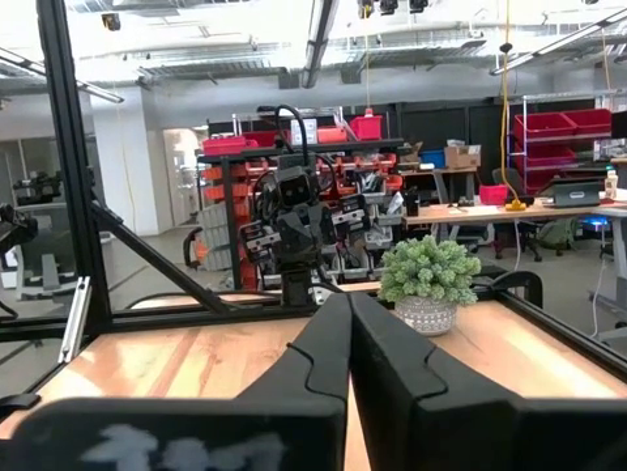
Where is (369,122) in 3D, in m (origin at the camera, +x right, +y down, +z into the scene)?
(0.280, -0.575, 2.161)

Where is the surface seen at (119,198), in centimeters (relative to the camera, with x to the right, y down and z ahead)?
(-223.3, -42.8, 480.9)

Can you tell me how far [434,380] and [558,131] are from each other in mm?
4363

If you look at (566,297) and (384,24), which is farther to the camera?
(384,24)

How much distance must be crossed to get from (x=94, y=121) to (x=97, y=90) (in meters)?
0.335

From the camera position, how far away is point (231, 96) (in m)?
4.852

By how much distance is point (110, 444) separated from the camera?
1.39 inches

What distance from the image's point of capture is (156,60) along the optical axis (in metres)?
4.618

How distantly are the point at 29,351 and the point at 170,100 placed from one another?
3.118m

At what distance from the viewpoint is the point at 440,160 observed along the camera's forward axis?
3776 millimetres

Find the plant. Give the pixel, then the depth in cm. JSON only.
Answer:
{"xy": [433, 274], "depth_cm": 60.0}

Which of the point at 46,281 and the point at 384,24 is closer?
the point at 46,281

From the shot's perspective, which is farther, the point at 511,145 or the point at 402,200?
the point at 511,145

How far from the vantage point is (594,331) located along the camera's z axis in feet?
7.604

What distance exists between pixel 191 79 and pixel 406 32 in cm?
244.5

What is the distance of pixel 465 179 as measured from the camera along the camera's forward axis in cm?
369.1

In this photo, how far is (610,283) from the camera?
2844mm

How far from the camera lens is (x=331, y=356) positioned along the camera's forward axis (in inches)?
2.75
